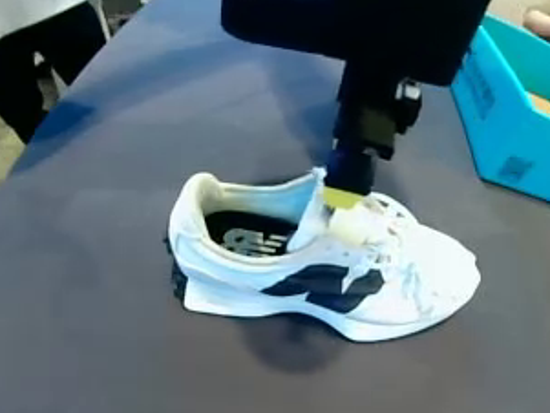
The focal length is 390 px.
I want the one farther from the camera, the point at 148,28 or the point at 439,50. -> the point at 148,28
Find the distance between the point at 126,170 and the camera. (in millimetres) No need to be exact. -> 442 millimetres
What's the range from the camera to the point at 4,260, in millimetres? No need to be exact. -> 356 millimetres
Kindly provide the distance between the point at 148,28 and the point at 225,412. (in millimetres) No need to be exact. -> 707 millimetres
